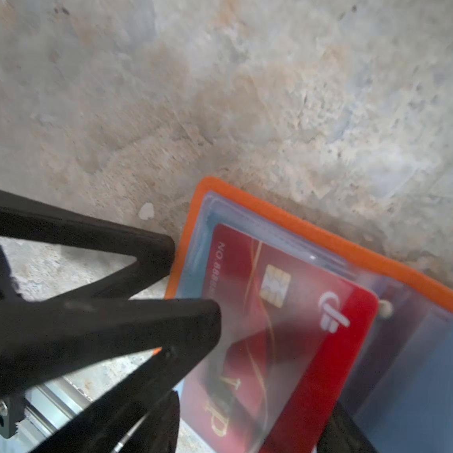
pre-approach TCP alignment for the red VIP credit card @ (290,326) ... 1.5 cm right / 3.3 cm up
